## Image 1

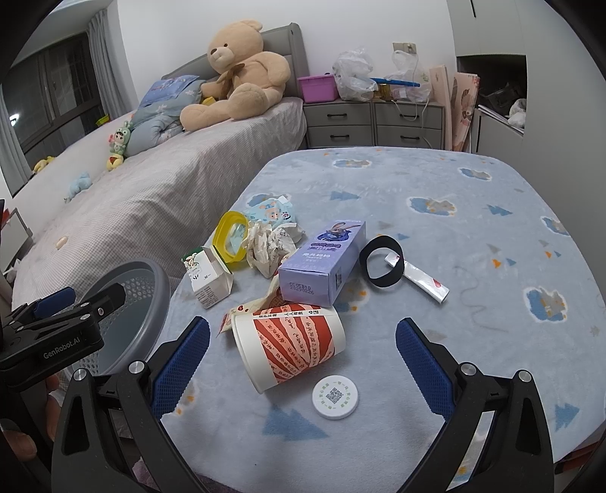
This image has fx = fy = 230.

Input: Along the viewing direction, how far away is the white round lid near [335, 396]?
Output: 16.5 cm
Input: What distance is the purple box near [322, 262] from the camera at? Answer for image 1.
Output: 18.6 cm
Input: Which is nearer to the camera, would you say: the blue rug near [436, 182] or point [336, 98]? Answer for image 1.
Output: The blue rug near [436, 182]
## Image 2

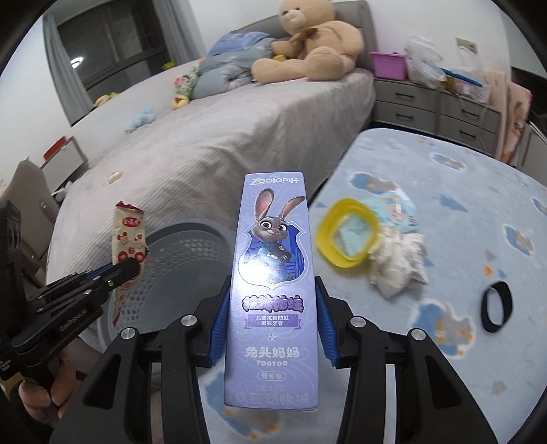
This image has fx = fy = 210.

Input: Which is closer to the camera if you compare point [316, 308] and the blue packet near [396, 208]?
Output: Point [316, 308]
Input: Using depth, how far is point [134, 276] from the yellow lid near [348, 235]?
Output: 23.5 cm
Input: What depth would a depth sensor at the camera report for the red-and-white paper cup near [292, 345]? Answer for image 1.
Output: 16.1 cm
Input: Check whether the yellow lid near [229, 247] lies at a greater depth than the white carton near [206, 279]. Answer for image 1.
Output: Yes
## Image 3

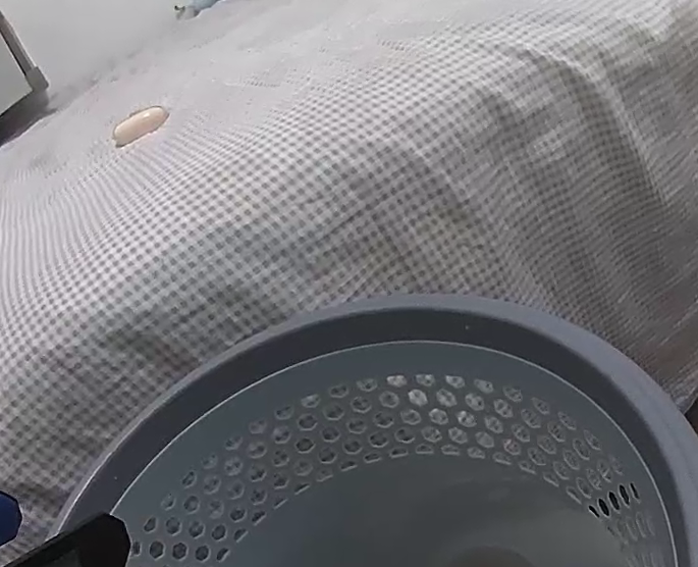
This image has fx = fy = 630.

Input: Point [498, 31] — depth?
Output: 40.0 cm
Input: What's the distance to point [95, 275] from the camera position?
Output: 32.4 cm
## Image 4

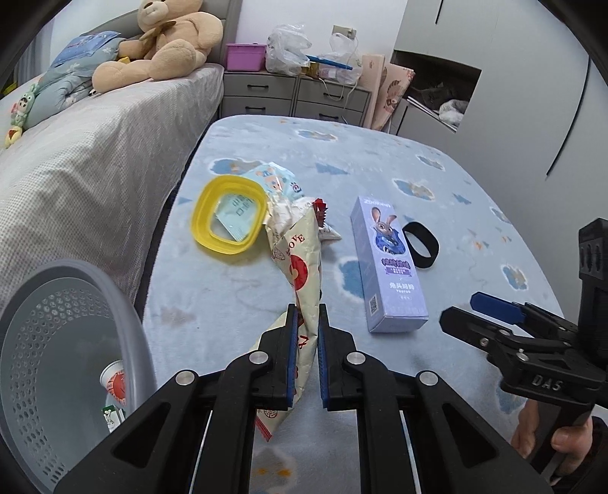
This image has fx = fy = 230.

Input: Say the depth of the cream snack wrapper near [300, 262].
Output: 11.1 cm
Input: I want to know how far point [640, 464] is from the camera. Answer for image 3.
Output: 18.1 cm
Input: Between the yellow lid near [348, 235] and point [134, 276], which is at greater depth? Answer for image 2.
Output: The yellow lid near [348, 235]
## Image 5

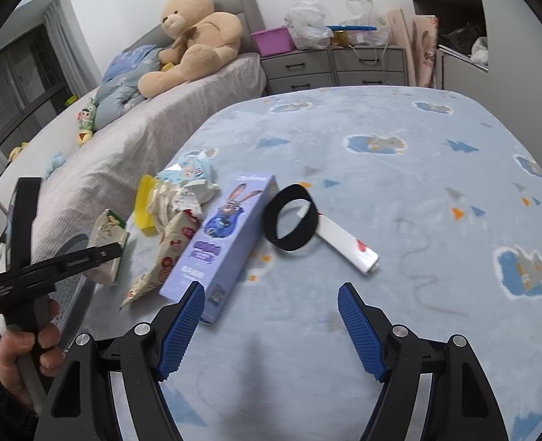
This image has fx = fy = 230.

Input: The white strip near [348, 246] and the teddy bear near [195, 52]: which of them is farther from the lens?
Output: The teddy bear
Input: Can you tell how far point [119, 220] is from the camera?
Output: 24.5 cm
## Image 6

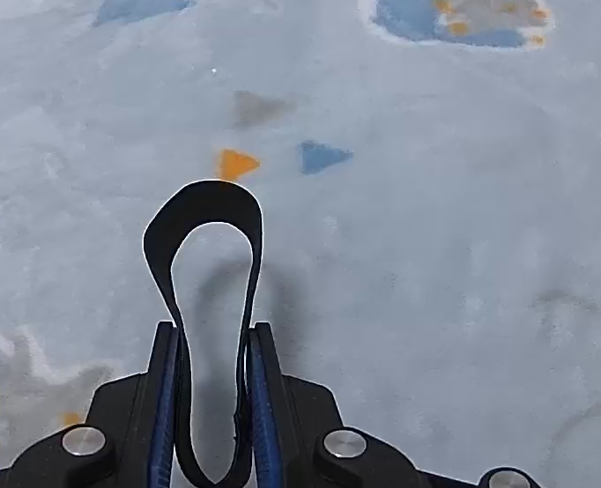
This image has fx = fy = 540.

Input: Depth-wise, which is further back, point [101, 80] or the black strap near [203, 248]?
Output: Point [101, 80]
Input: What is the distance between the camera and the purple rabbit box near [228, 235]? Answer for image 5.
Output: 18.4 cm
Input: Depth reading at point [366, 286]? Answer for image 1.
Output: 25.3 cm
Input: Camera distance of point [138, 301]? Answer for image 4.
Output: 57.5 cm
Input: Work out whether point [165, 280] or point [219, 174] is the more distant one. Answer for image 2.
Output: Point [219, 174]
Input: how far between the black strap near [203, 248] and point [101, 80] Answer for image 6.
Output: 10.4 cm
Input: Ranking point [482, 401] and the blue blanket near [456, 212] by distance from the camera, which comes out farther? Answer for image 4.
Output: The blue blanket near [456, 212]
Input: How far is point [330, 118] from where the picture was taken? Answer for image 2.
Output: 75.6 cm
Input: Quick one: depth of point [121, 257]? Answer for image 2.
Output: 15.4 cm
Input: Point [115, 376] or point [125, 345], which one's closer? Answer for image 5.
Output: Point [125, 345]
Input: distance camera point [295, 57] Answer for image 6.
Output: 20.9 cm
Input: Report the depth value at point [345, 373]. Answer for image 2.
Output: 14.9 cm
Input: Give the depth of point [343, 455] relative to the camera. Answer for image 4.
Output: 12.0 cm
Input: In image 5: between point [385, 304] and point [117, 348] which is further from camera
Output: Point [385, 304]
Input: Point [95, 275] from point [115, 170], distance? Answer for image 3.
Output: 16.3 cm
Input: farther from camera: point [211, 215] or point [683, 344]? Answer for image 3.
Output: Point [683, 344]
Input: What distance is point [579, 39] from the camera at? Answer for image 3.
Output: 38.4 cm
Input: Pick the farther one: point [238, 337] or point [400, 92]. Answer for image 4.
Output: Point [400, 92]
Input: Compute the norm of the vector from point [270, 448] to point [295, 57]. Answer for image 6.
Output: 16.6 cm
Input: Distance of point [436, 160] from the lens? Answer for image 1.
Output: 46.2 cm
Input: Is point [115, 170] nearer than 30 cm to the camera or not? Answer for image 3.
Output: No
